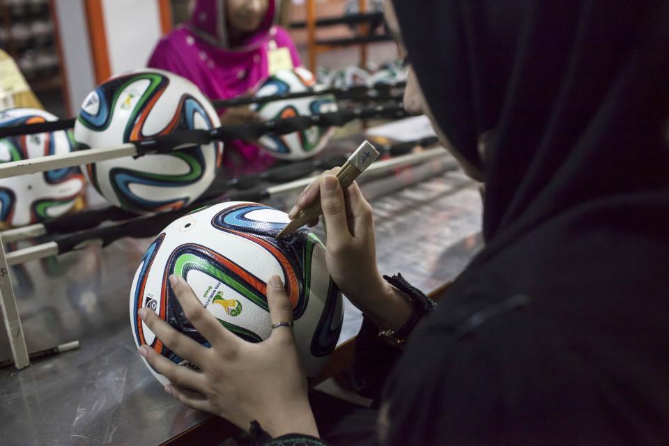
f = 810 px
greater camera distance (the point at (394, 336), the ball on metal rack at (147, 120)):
ball on metal rack at (147, 120)
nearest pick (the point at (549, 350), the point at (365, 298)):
point at (549, 350)
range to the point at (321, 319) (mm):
883
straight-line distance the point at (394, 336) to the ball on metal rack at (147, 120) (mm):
527
